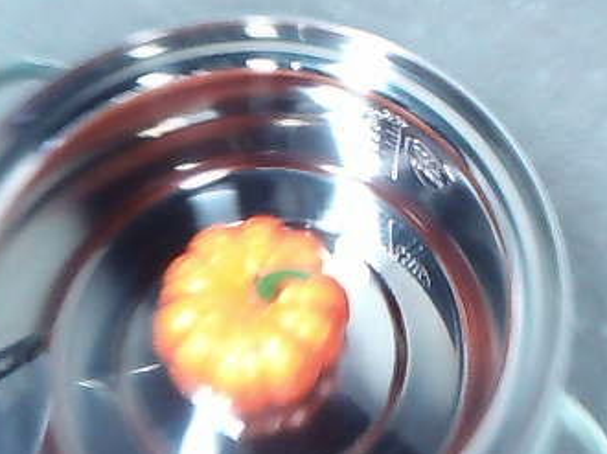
I need the distance from the fingertips to the orange pumpkin located at 249,317. (Unit: centimeters) Number only.
19.6
What distance is the pot located at 515,313 from the camera at (centimeters)? Number only.
30.6
how much to nudge the hand left or right for the pot located at 515,313
(Unit: centimeters) Number only. Use signs: + is right.
6.4
